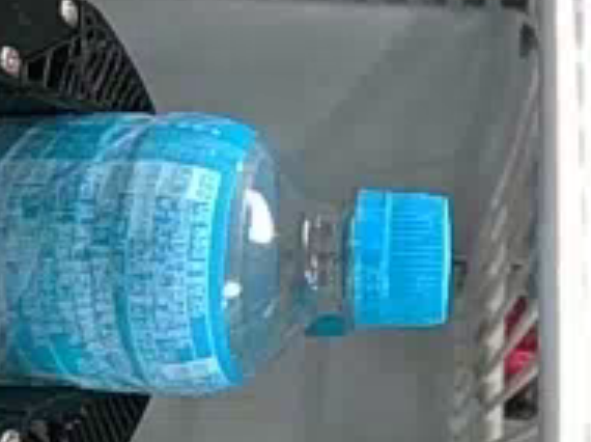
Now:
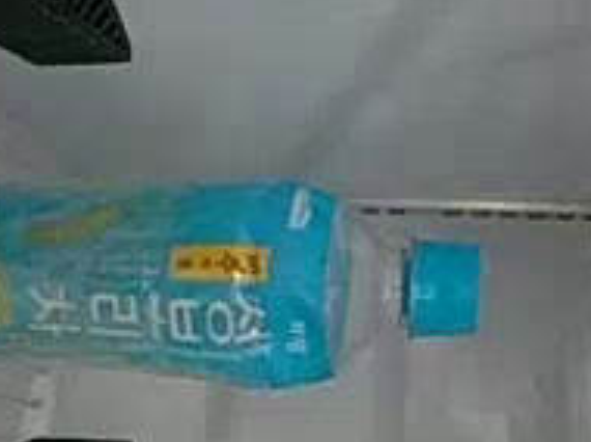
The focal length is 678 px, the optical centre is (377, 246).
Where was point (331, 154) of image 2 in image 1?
hidden
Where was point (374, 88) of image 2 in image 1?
[295, 183]
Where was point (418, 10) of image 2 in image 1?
[314, 149]
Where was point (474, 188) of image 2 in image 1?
hidden
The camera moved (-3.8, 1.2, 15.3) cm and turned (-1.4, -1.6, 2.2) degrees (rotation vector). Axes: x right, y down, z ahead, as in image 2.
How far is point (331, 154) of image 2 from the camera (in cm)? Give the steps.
Match in image 1: hidden, so can't triangulate
Depth ≈ 29.6 cm
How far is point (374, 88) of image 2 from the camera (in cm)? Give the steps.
Match in image 1: (295, 183)
Lens distortion: small
With the camera's turn undone = (295, 183) rotated by (1.4, 1.6, -2.2) degrees = (311, 169)
Disparity in y = 169 - 88 = 81 px
Pixels from centre = 169 - 246 = -77 px
Depth = (focal length × move down - pixels from centre × move ahead) / disparity = (678 × 1.2 - (-77) × 15.3) / 81 = (813.6 - (-1178.1)) / 81 = 1991.7 / 81 = 24.6 cm
